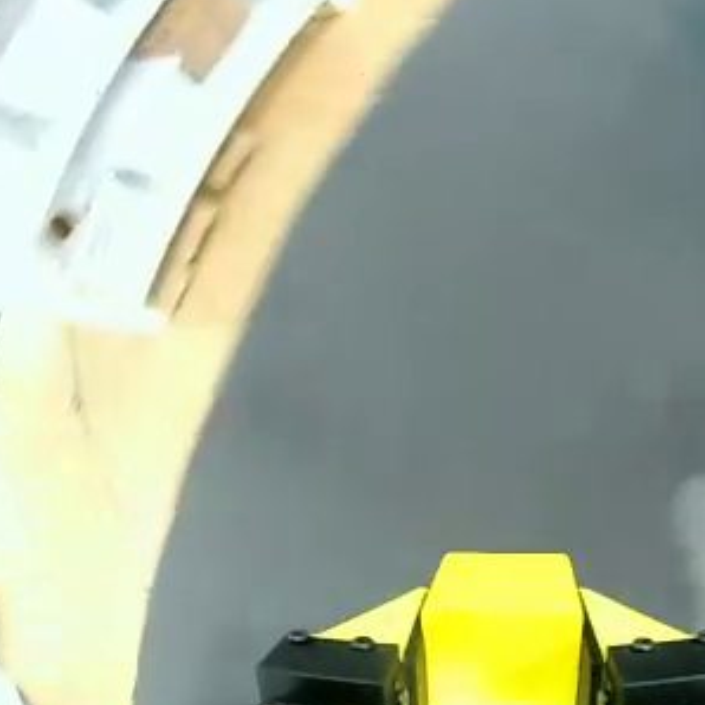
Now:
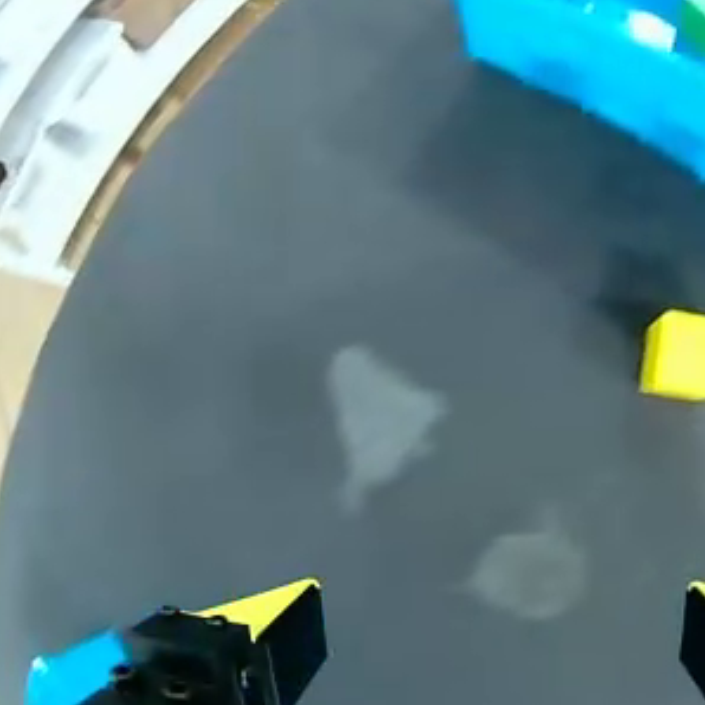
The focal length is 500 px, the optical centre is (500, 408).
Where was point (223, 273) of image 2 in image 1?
[495, 379]
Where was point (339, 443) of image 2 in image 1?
[690, 586]
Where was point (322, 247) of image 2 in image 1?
[644, 347]
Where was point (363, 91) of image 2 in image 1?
[637, 130]
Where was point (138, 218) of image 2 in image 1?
[323, 297]
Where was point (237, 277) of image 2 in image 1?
[521, 387]
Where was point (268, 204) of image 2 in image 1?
[546, 284]
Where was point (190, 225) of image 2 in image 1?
[420, 310]
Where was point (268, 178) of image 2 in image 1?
[535, 246]
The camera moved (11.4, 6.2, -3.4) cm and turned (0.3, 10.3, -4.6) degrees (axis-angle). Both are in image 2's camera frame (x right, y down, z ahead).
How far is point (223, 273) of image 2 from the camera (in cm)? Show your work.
Same point in image 1: (495, 379)
Lens distortion: too large to triangulate
Depth ≈ 23.6 cm
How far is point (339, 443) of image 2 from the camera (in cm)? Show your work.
Same point in image 1: (690, 586)
Lens distortion: too large to triangulate
Depth ≈ 22.8 cm
